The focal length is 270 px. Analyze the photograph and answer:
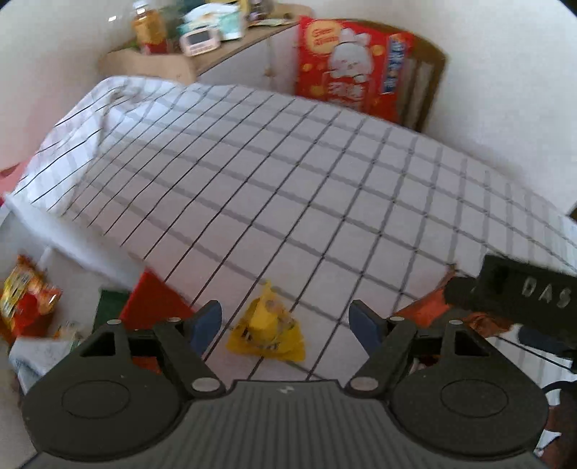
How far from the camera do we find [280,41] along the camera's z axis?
2.039ft

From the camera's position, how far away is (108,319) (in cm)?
20.1

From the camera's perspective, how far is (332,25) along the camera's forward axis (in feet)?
2.05

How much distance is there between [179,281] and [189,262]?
0.02 m

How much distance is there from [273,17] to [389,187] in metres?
0.77

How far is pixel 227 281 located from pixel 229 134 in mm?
212

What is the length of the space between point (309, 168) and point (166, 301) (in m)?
0.22

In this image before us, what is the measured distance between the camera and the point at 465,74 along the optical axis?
2.016 ft

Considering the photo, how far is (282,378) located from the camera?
0.19 m

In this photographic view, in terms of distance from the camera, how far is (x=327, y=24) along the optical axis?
0.63 m

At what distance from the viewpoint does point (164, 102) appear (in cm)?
40.1

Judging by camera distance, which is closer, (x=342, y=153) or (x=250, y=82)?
(x=342, y=153)

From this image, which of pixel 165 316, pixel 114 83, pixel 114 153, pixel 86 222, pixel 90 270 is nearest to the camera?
pixel 165 316

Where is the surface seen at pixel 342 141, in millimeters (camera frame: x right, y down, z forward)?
(71, -125, 323)

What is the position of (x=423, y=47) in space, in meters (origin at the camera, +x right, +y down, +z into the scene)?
(0.417, -0.582, 0.584)

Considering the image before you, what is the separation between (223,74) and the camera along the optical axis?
0.50 metres

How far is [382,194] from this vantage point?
27.5cm

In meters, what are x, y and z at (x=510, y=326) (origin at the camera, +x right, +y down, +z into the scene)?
(0.182, 0.070, 0.154)

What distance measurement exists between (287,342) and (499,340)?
20.0cm

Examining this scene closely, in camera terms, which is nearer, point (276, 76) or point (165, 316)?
point (165, 316)

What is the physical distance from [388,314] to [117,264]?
20.7 cm

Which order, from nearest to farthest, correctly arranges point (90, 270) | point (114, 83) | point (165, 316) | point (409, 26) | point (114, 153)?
point (165, 316) < point (90, 270) < point (114, 153) < point (114, 83) < point (409, 26)

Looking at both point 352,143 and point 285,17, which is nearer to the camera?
point 352,143
